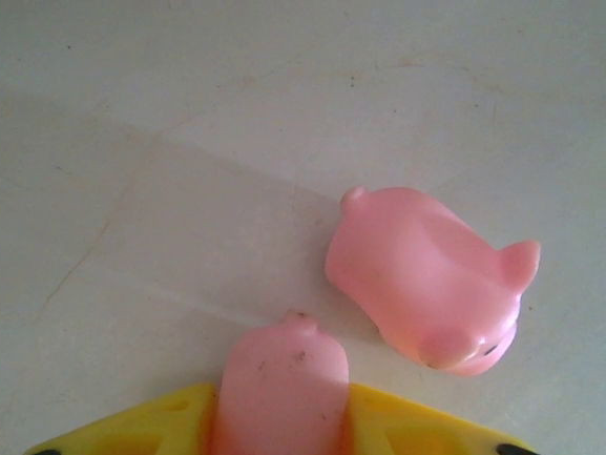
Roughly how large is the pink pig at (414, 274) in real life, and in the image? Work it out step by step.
Physical size ≈ 4.0 cm
Opposite edges: (331, 239), (516, 318)
Apparent size = √((516 − 331)² + (318 − 239)²) = 201 px
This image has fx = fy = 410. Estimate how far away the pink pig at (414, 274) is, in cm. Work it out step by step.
Depth = focal length × physical size ÷ apparent size = 410 × 4.0 ÷ 201 = 8.2 cm
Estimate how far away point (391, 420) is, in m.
0.07
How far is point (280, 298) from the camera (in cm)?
10.3
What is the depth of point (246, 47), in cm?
11.4
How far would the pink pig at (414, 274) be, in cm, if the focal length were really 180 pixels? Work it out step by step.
Depth = focal length × physical size ÷ apparent size = 180 × 4.0 ÷ 201 = 3.6 cm
